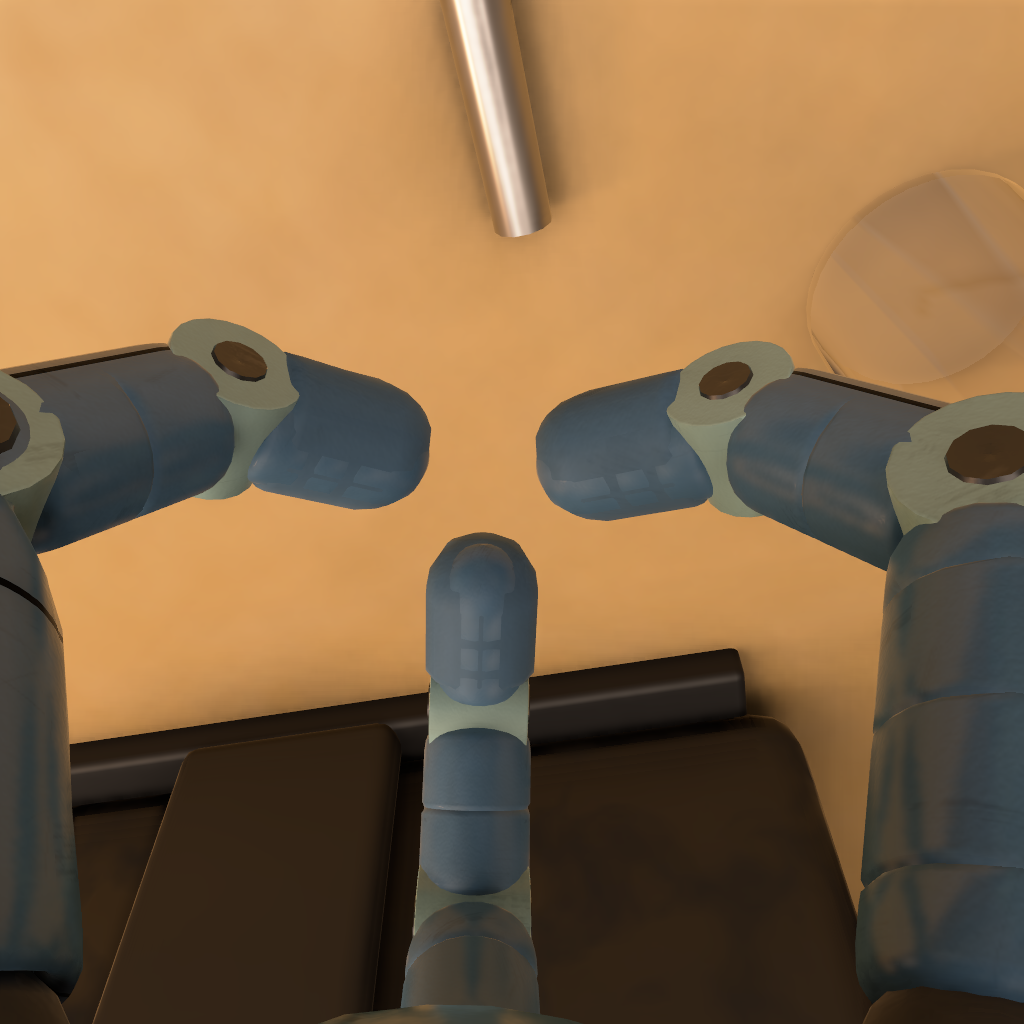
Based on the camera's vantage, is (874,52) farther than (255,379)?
Yes

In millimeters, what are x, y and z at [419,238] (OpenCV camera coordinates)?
(-26, -78, 235)

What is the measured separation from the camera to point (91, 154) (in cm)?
22.0

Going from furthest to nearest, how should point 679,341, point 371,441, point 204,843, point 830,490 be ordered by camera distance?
point 204,843 > point 679,341 > point 371,441 > point 830,490

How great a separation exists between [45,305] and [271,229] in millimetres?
75

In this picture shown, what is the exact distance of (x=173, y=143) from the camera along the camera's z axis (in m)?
0.22

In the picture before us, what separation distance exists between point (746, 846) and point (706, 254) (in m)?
0.21

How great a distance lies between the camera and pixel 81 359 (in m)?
0.09

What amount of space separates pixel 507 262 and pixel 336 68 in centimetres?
6.6

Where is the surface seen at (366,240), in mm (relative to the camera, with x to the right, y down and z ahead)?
(-41, -77, 235)

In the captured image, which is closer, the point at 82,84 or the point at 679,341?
the point at 82,84

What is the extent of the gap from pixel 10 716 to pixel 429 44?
19.6 centimetres

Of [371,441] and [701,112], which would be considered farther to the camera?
[701,112]

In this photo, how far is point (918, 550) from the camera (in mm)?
72

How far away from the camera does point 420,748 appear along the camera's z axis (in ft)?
1.21

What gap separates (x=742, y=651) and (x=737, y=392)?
27.1cm

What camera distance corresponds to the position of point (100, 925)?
33.7 cm

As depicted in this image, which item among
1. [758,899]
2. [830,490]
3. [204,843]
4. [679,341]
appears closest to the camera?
[830,490]

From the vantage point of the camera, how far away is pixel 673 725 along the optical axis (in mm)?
358

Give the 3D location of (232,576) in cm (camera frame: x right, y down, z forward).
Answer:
(-10.8, 2.5, 32.0)

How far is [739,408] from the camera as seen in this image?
0.10m

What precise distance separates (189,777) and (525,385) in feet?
0.76

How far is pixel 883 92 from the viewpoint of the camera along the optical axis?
0.692 feet
